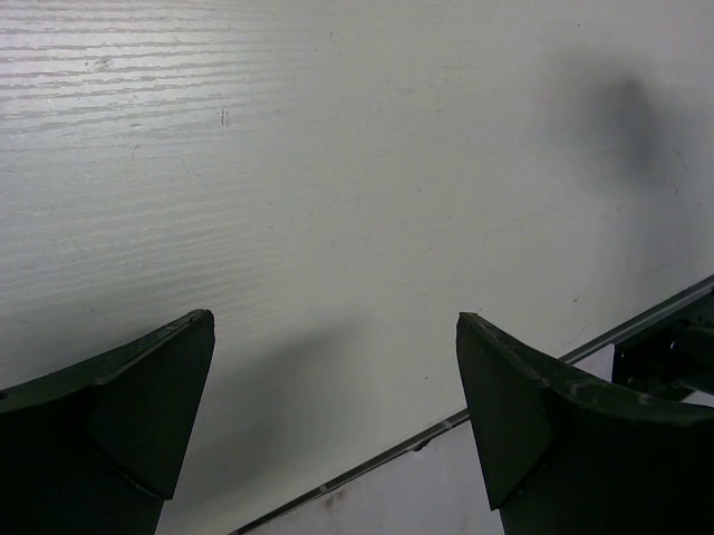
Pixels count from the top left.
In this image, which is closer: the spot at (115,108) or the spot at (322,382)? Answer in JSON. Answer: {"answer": "spot at (115,108)"}
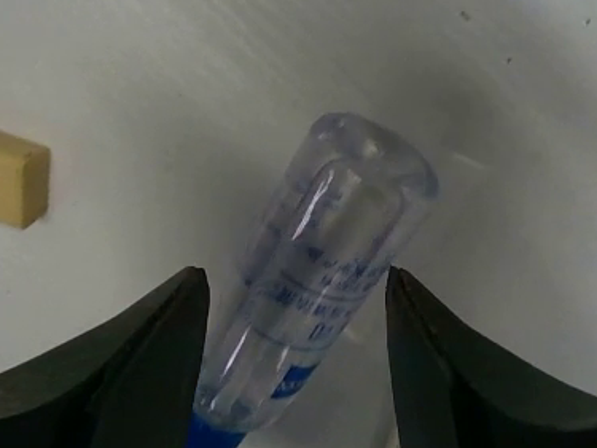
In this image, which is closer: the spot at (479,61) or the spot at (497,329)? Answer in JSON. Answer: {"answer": "spot at (479,61)"}
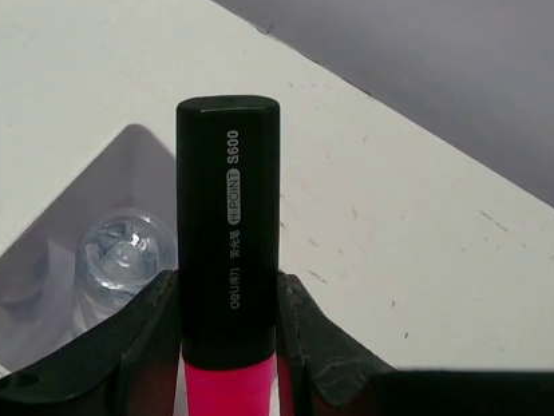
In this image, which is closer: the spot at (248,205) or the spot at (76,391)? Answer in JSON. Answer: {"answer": "spot at (76,391)"}
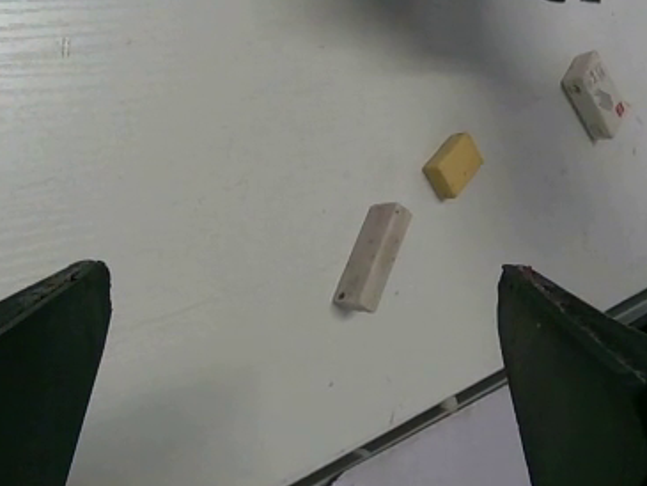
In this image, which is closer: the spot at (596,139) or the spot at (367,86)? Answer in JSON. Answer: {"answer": "spot at (367,86)"}
